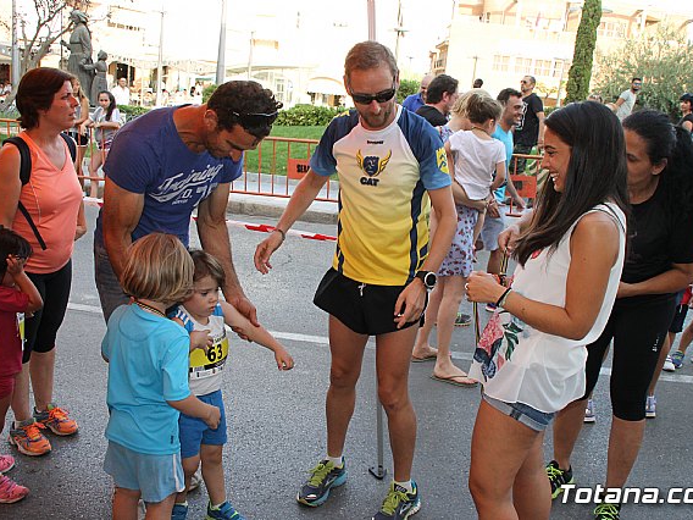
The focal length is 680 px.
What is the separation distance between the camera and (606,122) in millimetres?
2217

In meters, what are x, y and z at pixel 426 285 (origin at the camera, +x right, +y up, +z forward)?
(0.35, -0.11, 2.95)

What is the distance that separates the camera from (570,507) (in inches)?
136

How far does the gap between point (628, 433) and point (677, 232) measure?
978 mm

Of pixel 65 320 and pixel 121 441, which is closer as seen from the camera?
pixel 121 441

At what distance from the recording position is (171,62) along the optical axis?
42.5 metres

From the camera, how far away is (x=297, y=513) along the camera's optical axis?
3.24 m

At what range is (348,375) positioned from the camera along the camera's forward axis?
3.28 meters

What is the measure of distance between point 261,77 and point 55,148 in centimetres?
5686

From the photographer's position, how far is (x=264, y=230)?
23.6 ft

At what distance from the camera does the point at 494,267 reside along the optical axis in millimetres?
6906

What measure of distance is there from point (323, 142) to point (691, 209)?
1.74 m

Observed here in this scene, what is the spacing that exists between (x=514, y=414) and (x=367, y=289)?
100 cm

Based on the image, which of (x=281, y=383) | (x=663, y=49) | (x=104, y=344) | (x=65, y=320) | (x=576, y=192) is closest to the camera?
(x=576, y=192)

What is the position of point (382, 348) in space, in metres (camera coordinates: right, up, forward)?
(0.17, -0.41, 3.13)

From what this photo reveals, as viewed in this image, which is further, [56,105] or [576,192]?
[56,105]

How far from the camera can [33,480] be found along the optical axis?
10.9ft

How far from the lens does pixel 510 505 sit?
2.42 meters

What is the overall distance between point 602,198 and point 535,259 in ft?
1.01

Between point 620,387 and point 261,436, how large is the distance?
1.99 metres

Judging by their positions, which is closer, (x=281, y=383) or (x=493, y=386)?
(x=493, y=386)

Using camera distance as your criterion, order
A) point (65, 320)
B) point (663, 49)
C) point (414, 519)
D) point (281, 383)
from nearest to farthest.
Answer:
point (414, 519) → point (281, 383) → point (65, 320) → point (663, 49)

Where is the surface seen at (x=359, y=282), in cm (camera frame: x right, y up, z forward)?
(6, -11, 315)
